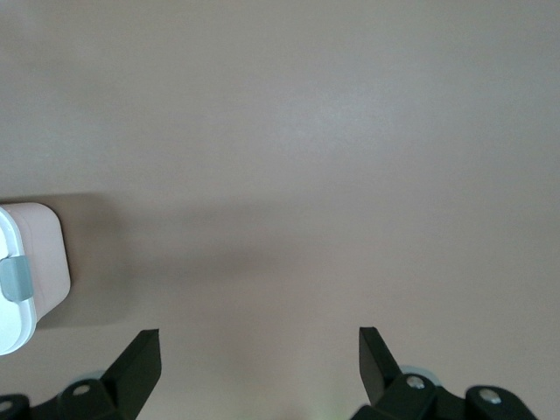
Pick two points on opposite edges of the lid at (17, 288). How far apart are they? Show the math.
True size ≈ 18.1 cm
Edges: (17, 228), (17, 348)
Size in pixels = 348 − 228 = 120 px
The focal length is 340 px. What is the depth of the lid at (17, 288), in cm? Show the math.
Distance from the camera = focal length × true size ÷ size in pixels = 340 × 18.1 ÷ 120 = 51.3 cm
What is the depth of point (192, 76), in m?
0.578
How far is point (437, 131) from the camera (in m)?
0.586
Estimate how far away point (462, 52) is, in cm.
56.3
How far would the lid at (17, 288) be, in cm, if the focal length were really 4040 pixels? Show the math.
Distance from the camera = focal length × true size ÷ size in pixels = 4040 × 18.1 ÷ 120 = 609.4 cm
